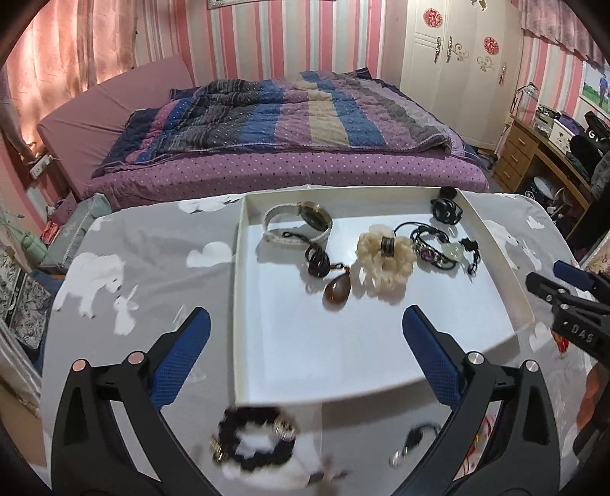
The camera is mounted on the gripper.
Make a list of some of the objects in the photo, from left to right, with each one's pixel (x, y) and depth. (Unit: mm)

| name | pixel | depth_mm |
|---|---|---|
| white tray | [288, 348] | 202 |
| purple bed | [288, 160] | 923 |
| wristwatch | [314, 215] | 268 |
| striped quilt | [326, 111] | 1160 |
| brown pendant necklace | [337, 292] | 228 |
| cream scrunchie | [385, 273] | 240 |
| black cord necklace | [425, 251] | 256 |
| black cord necklace | [444, 209] | 293 |

